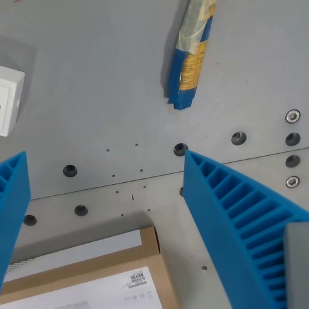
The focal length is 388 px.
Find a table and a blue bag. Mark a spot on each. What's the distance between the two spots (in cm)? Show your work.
Table: at (90, 77), depth ≈ 44.1 cm
Blue bag: at (190, 54), depth ≈ 39.6 cm
Offset across the image ≈ 10.4 cm
Depth offset = 44.1 - 39.6 = 4.5 cm
Total distance = √(offset across the image² + depth offset²) = √(10.4² + 4.5²) = 11.3 cm
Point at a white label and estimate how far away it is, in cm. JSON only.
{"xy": [112, 291], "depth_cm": 49.9}
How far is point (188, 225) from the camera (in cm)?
53.4
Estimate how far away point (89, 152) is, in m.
0.483
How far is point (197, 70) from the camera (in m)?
0.410
